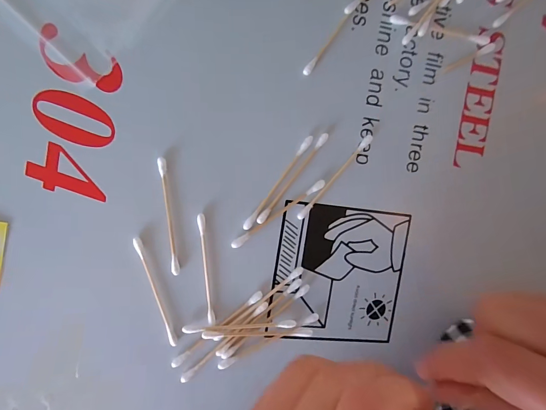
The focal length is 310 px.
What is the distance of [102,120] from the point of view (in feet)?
0.603

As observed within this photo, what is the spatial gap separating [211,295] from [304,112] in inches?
5.18

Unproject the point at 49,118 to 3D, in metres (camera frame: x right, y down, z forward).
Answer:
(-0.129, -0.050, 0.180)

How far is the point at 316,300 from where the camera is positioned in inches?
8.32

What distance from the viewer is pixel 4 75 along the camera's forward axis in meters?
0.174

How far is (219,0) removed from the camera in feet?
0.591

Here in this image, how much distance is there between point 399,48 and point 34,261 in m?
0.263

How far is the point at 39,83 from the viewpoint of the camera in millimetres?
178

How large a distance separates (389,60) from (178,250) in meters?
0.185

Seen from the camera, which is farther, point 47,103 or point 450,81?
point 450,81

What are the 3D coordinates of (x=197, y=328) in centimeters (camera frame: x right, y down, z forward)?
(-4.7, 7.8, 19.5)

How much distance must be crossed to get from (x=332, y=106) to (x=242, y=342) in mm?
164

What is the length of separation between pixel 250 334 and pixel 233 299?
0.083 ft

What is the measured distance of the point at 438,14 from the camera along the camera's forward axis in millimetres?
210

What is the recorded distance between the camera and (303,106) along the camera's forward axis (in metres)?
0.200

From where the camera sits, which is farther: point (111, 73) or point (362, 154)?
point (362, 154)

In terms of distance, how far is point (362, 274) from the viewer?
21.4 cm

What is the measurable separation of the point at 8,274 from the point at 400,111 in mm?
263

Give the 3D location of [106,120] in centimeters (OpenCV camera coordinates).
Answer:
(-9.9, -5.0, 18.4)

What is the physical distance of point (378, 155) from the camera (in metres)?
0.210

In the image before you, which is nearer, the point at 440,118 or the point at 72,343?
the point at 72,343
